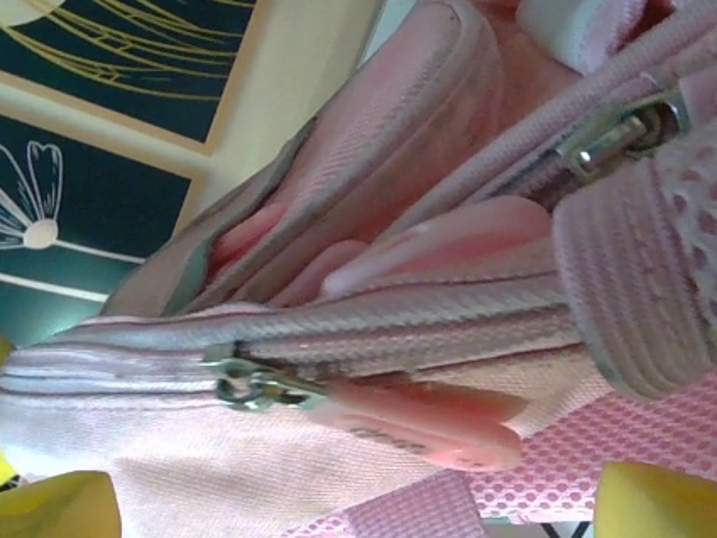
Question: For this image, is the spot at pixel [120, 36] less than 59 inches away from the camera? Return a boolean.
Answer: True

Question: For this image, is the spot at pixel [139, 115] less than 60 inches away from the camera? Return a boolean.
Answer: True

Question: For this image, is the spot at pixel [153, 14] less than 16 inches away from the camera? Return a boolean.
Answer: False

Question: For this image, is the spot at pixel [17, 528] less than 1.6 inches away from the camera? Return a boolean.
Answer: False

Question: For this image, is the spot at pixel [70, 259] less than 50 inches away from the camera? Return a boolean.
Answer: True

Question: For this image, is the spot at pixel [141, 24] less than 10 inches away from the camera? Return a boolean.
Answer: False

